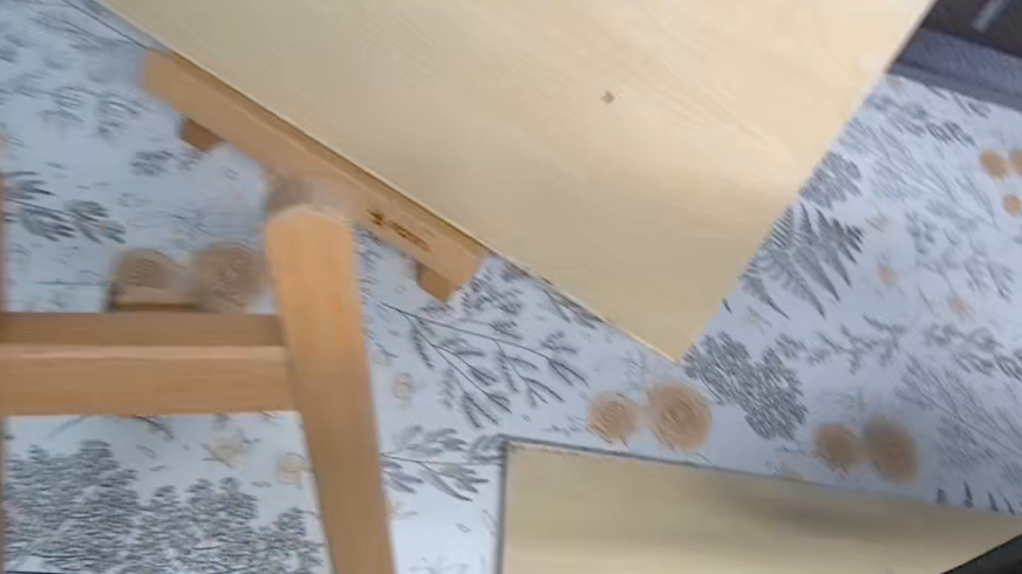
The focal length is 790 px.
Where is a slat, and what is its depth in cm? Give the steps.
Position in the image: (122, 361)
Endpoints: (140, 312), (140, 414)
Span in pixels = 414 - 312 = 102 px
Actual span ≈ 2.3 cm
Depth = focal length × actual span / span in pixels = 790 × 2.3 / 102 = 17.8 cm
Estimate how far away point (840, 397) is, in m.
0.51
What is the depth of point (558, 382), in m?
0.45
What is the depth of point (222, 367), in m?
0.18
